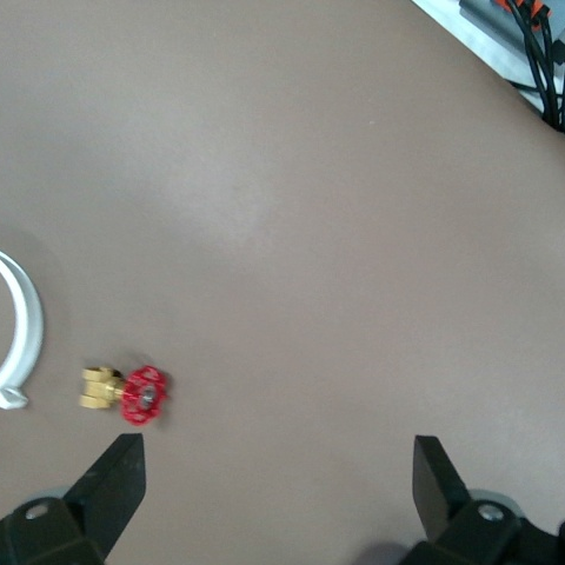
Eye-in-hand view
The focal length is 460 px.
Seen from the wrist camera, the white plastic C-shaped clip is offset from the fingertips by 269 millimeters left.
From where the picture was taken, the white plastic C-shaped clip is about 416 millimeters away.
